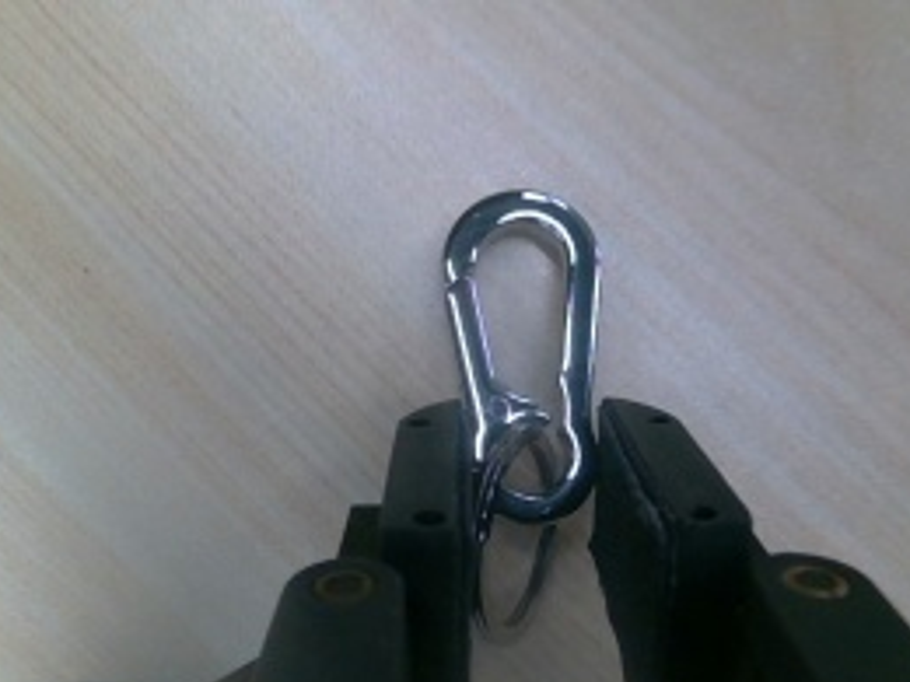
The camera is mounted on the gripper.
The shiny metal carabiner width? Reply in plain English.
For the shiny metal carabiner, the width is 2.0 centimeters.

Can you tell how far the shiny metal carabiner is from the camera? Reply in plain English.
From the lens, the shiny metal carabiner is about 9.6 centimeters away.

